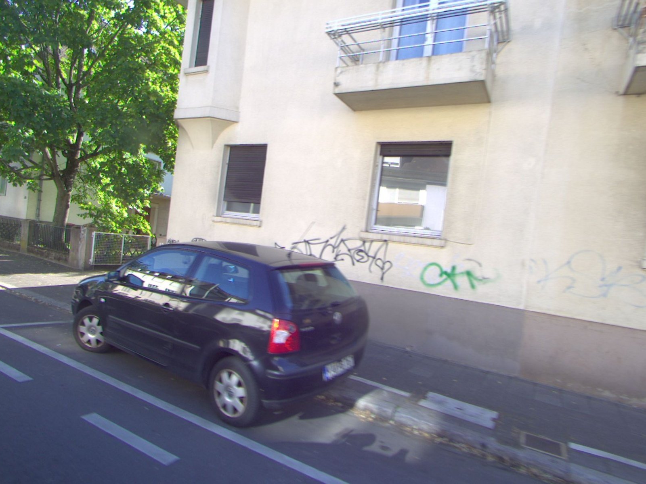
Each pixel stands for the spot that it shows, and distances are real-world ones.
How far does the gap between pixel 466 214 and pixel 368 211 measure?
164cm

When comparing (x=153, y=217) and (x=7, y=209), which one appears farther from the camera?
(x=153, y=217)

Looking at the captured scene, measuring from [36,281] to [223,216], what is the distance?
15.0ft

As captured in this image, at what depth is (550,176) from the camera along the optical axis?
18.6ft

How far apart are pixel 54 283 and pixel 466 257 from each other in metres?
8.79

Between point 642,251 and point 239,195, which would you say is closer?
point 642,251

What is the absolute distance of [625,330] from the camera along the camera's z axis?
5.16m

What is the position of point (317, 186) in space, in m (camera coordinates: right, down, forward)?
(-0.12, -0.99, 7.49)

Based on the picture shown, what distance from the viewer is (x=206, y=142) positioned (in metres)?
8.92

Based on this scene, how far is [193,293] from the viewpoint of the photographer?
3.84 metres

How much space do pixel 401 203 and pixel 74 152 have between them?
32.8ft

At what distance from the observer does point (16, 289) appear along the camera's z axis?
312 inches

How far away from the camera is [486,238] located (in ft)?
19.9

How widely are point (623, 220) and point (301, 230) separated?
4906mm

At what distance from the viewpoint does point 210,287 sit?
13.3 ft

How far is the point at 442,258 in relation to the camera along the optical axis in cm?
634

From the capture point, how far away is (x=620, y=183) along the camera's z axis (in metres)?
5.29

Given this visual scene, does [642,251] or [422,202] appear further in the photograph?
[422,202]

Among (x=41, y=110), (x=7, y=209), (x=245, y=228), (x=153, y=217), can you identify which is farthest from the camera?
(x=153, y=217)

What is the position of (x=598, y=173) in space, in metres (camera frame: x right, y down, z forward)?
(3.68, -0.88, 5.43)

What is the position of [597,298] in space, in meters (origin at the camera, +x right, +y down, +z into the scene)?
(3.63, 0.72, 5.34)

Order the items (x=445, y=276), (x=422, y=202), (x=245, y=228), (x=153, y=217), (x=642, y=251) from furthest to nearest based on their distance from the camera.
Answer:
(x=153, y=217) → (x=422, y=202) → (x=245, y=228) → (x=445, y=276) → (x=642, y=251)

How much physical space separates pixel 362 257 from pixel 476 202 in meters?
2.04
